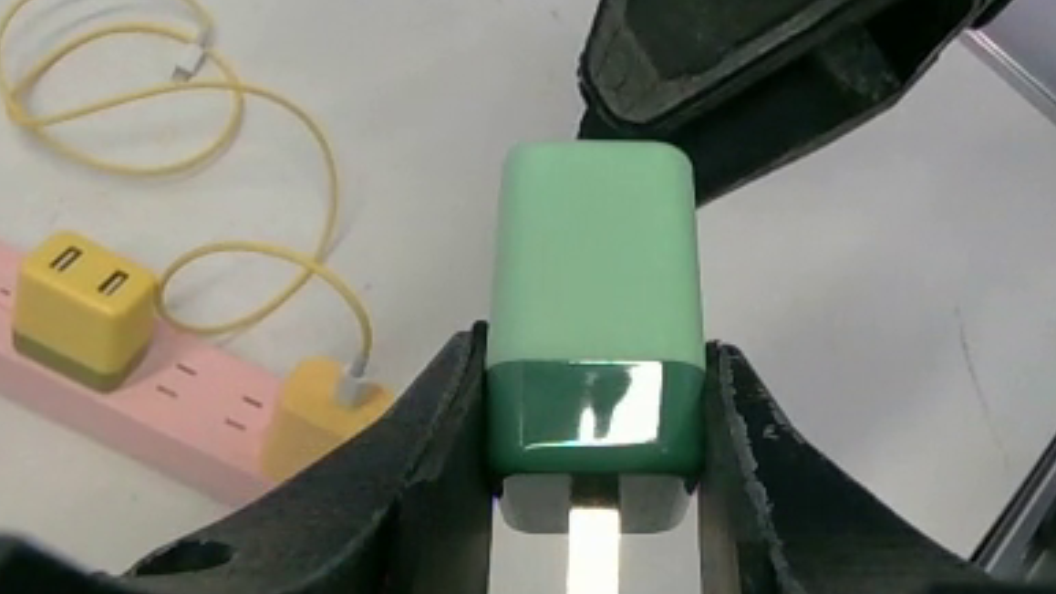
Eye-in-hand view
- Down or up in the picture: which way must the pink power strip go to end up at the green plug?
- up
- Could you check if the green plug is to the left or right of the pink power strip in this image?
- right
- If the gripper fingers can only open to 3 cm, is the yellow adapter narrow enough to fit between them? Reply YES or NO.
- NO
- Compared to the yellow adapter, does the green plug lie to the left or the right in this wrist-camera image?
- right
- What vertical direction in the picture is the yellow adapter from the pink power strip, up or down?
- up
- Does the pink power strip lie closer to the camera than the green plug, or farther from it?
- farther
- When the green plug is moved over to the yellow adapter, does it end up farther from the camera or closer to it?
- farther
